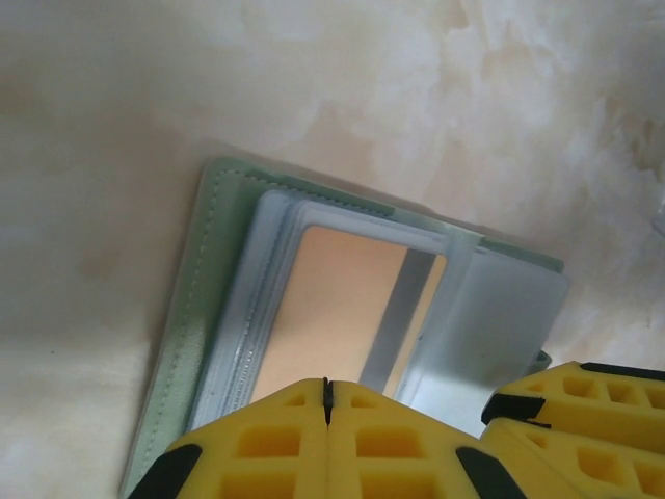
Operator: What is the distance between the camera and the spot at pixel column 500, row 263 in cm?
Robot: 15 cm.
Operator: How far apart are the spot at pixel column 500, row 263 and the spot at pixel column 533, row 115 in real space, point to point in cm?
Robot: 5 cm.
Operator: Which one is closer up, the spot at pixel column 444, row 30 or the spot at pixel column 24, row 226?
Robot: The spot at pixel column 24, row 226.
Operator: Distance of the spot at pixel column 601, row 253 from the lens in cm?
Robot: 20 cm.
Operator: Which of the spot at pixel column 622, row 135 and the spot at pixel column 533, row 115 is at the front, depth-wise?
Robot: The spot at pixel column 533, row 115.
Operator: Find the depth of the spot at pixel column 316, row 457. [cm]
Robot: 6 cm.
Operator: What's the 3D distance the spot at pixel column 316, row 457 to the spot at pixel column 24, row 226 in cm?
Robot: 7 cm.
